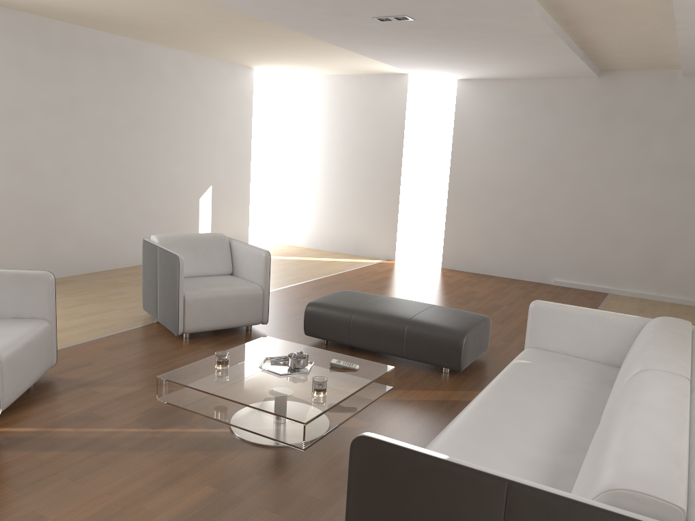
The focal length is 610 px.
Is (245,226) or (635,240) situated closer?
(635,240)

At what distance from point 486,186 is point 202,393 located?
5628mm

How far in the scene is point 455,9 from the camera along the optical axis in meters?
4.29

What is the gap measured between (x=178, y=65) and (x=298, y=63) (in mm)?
1518

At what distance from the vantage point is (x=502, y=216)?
783 centimetres

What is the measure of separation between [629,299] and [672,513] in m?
6.13

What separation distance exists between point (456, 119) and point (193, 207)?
365 centimetres

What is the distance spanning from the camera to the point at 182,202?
7.78m

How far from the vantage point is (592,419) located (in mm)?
2661

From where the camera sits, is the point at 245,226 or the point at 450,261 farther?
the point at 245,226

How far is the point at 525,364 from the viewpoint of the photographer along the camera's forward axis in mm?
3289

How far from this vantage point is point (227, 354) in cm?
324

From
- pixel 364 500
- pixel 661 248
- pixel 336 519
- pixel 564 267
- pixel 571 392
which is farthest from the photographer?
pixel 564 267

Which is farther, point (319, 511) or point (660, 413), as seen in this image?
point (319, 511)

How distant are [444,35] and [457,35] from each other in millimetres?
111

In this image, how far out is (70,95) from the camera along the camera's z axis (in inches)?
245

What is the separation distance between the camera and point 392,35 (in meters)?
5.35

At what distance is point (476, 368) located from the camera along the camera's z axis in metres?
4.34

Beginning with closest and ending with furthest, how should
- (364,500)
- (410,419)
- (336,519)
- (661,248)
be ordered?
(364,500)
(336,519)
(410,419)
(661,248)

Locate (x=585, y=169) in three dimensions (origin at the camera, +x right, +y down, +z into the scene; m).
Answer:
(2.86, -1.09, 7.26)

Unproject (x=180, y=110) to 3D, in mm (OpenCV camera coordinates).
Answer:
(-2078, -1870, 7537)

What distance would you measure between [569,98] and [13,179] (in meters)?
6.15

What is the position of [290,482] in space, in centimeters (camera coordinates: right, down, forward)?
(-25, 99, 270)
